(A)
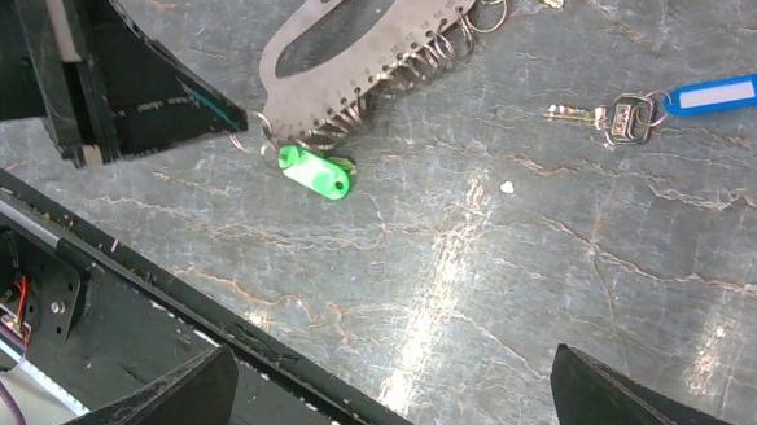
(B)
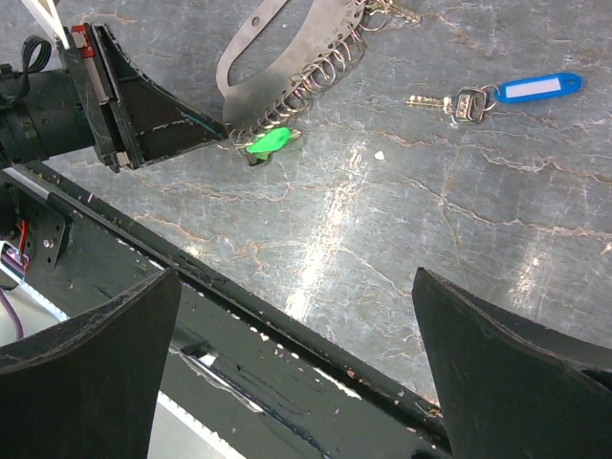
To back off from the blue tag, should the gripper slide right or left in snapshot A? left
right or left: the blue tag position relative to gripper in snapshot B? right
